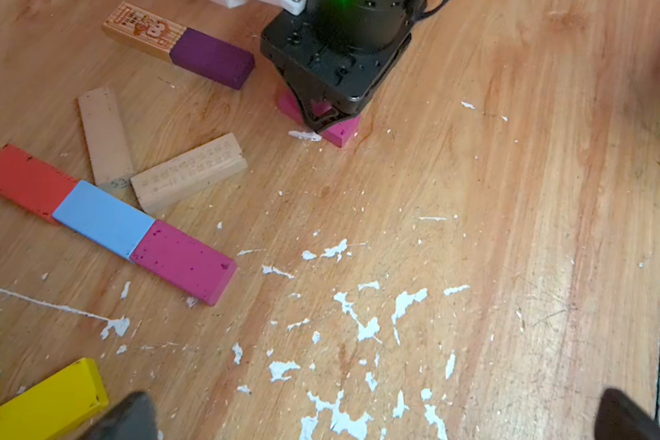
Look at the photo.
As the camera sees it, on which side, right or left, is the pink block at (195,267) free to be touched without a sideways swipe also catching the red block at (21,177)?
right
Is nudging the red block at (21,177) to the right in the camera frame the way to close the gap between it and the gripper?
yes
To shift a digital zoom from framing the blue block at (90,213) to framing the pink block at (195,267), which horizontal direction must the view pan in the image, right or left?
right
